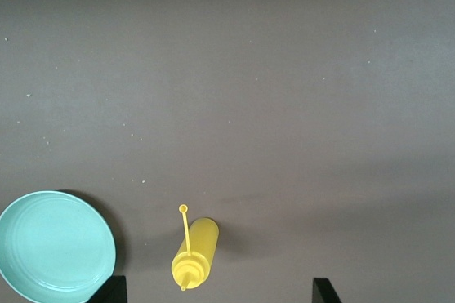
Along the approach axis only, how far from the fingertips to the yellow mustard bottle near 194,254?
Approx. 8.5 inches.
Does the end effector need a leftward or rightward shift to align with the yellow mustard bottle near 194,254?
Left.
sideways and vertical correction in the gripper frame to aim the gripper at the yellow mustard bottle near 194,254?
Left: 1.9 inches, down: 2.7 inches.
